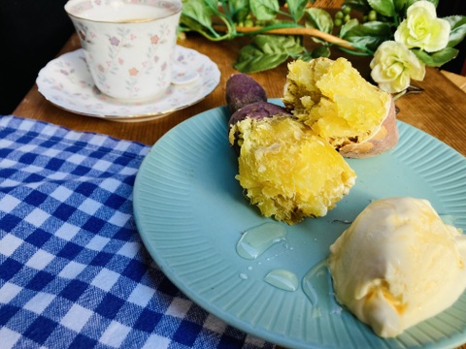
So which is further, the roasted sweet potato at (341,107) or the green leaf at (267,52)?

the green leaf

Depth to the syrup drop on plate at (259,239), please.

355 mm

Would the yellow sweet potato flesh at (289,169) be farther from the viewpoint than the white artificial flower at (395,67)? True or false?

false

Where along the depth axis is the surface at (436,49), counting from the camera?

508 mm

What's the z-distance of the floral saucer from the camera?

467 mm

